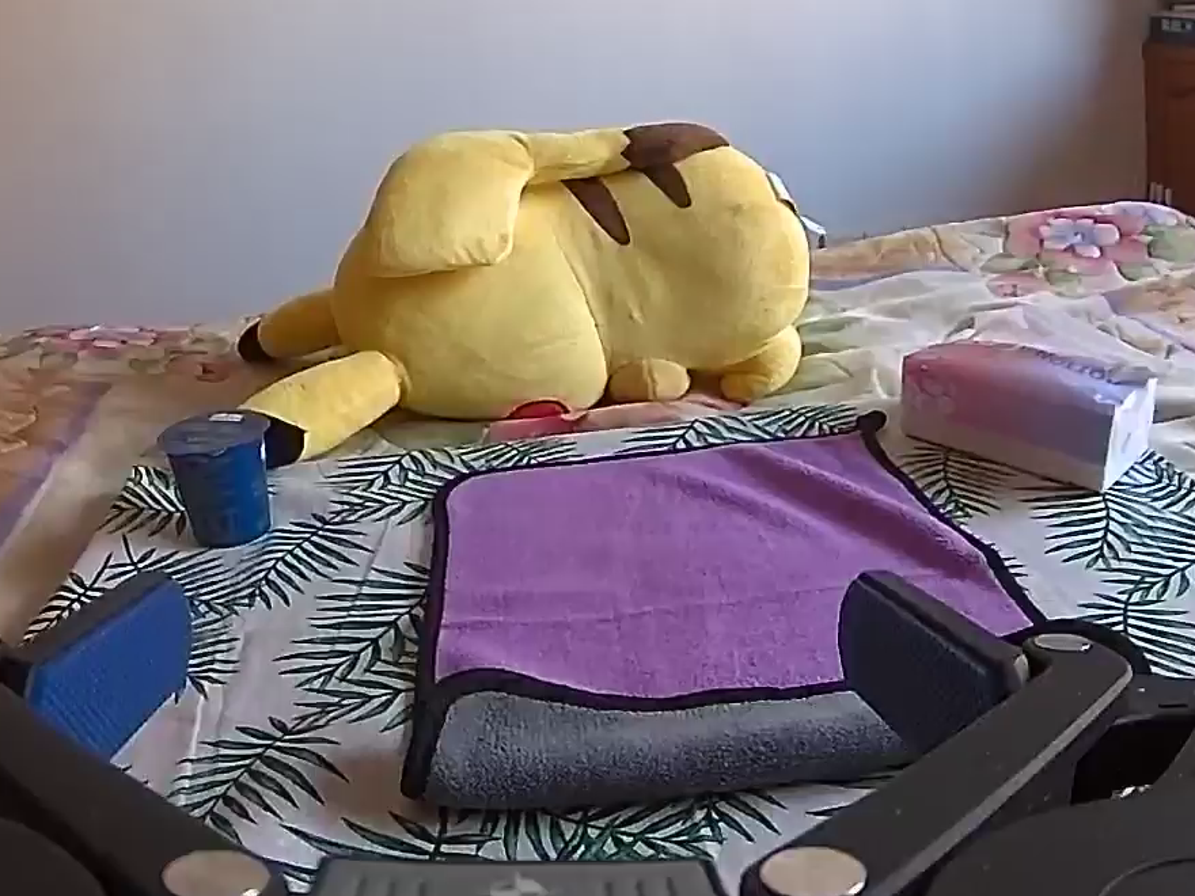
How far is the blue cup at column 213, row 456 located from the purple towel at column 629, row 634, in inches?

Straight line: 9.9 inches.

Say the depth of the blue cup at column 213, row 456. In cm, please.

54.4 centimeters from the camera.

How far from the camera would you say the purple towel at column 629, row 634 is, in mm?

Its depth is about 440 millimeters.

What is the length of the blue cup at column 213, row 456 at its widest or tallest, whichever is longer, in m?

Maybe 0.078 meters.

